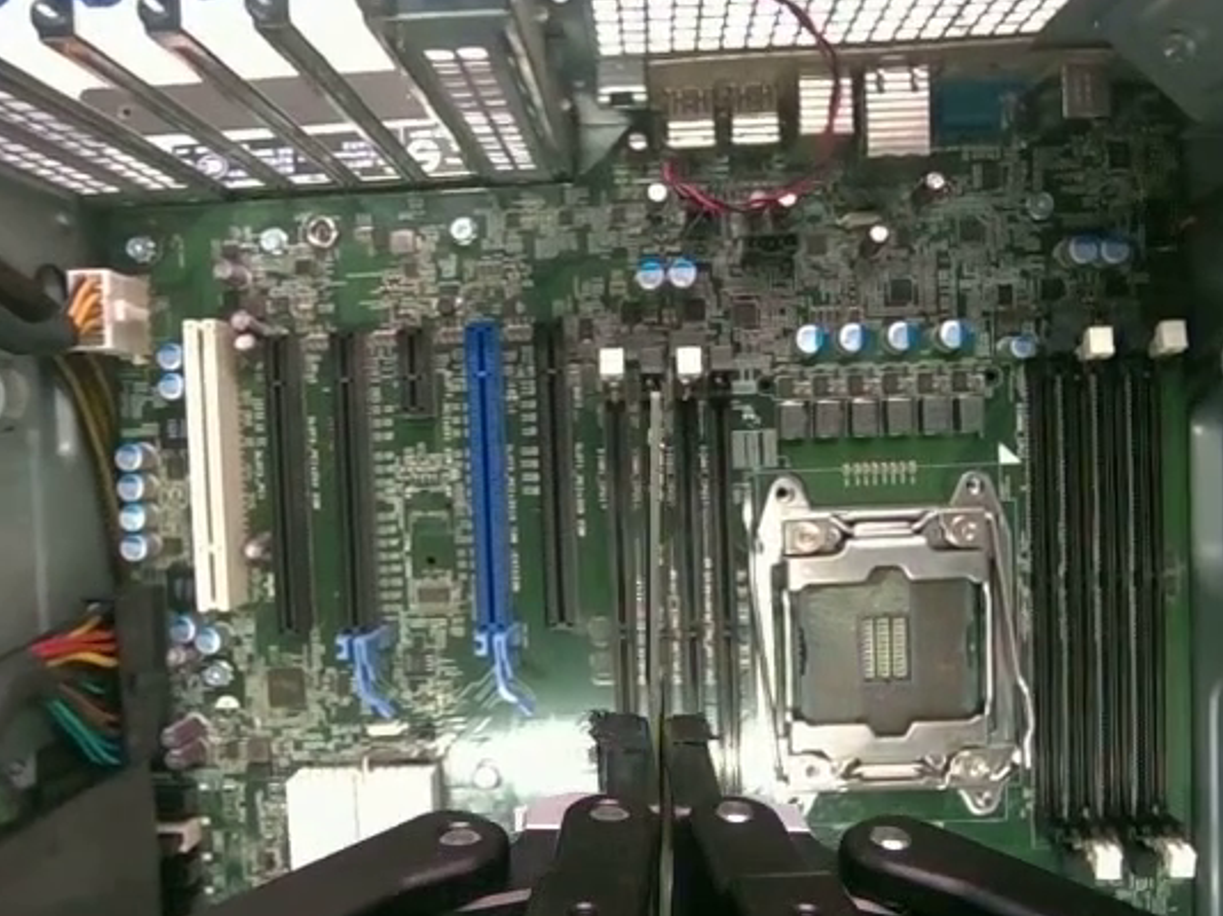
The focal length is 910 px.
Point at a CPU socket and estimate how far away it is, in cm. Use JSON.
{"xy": [889, 683], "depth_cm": 27.0}
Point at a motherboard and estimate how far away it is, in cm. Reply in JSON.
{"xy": [493, 468], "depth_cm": 26.6}
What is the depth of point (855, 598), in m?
0.27
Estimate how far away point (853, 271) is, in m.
0.27
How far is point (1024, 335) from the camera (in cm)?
26.6
